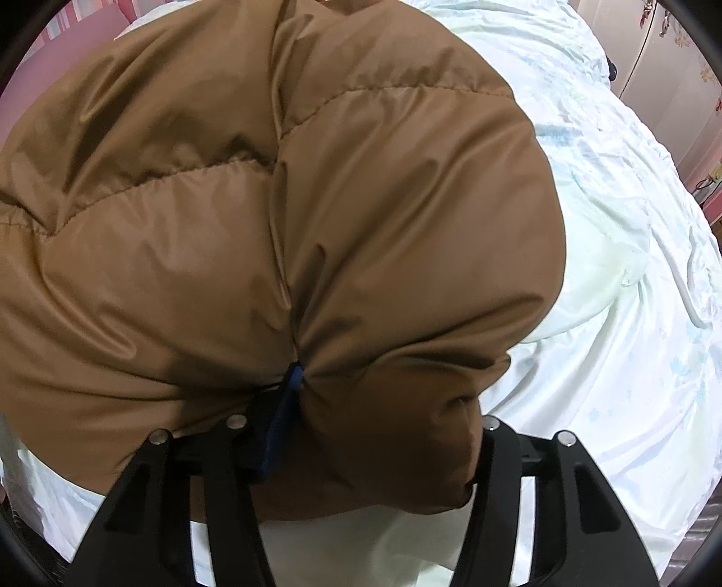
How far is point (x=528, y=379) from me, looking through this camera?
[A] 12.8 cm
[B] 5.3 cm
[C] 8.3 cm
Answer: A
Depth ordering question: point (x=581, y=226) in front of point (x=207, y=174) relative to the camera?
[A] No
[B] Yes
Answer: A
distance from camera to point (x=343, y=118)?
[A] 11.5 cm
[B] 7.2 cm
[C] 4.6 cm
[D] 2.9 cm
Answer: B
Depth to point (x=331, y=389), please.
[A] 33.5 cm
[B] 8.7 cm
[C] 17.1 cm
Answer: B
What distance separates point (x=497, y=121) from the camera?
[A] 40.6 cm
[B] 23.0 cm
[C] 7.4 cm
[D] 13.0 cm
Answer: C
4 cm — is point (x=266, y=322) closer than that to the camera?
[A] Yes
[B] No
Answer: B
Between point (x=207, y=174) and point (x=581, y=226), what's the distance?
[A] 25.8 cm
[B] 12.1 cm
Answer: A
